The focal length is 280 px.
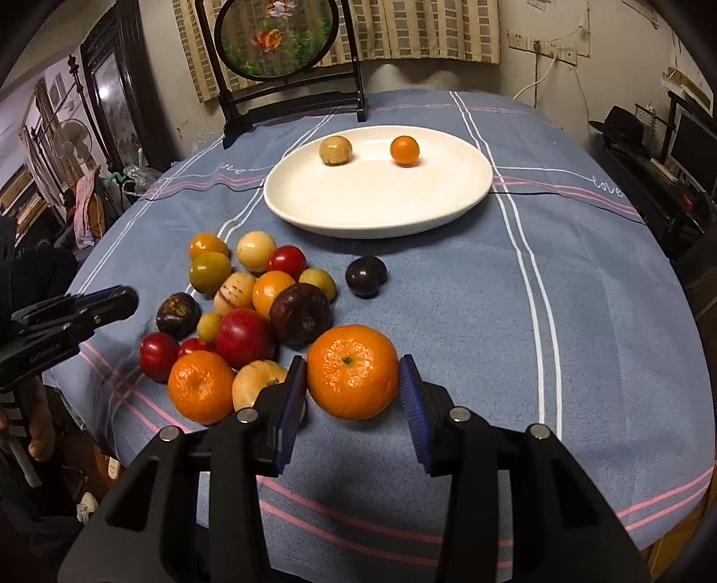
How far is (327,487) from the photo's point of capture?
0.392 feet

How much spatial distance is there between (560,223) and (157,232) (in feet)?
1.757

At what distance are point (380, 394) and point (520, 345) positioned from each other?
0.110 meters

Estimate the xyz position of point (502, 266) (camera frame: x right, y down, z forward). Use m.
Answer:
(0.118, -0.022, 0.200)

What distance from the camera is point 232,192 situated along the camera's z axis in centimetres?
36.5

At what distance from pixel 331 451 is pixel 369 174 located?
0.979 ft

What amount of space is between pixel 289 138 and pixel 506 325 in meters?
0.502

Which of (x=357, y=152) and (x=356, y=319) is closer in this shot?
(x=356, y=319)

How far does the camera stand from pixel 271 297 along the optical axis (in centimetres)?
18.5

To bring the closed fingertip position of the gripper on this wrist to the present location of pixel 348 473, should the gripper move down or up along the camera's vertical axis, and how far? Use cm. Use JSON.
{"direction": "down", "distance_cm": 6.0}

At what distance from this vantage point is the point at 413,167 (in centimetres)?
31.6

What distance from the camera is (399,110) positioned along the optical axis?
0.492m

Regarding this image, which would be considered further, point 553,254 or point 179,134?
point 179,134

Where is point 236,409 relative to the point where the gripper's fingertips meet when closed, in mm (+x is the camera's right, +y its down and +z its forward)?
(-67, 28, 5)

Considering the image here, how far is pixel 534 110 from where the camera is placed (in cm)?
47.4

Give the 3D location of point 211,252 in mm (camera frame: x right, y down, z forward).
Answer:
(-134, -39, 230)

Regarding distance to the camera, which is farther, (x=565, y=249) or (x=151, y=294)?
(x=151, y=294)

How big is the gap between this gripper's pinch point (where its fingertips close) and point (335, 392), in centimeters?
2.3

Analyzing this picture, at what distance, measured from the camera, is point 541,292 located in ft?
0.581

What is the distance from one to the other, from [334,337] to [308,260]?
0.132 m

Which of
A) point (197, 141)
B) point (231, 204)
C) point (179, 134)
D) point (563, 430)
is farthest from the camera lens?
point (179, 134)

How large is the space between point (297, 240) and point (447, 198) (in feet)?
0.518

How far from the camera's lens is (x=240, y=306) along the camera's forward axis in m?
0.192

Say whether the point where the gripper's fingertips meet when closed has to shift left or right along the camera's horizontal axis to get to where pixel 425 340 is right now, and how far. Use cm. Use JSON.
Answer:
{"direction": "right", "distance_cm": 4.5}

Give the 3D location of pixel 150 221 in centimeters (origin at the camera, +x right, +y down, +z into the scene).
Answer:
(-36.2, -12.8, 37.6)

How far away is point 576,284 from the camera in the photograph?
17.3cm

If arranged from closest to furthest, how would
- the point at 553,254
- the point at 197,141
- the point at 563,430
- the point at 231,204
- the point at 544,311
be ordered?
the point at 563,430 < the point at 544,311 < the point at 553,254 < the point at 231,204 < the point at 197,141
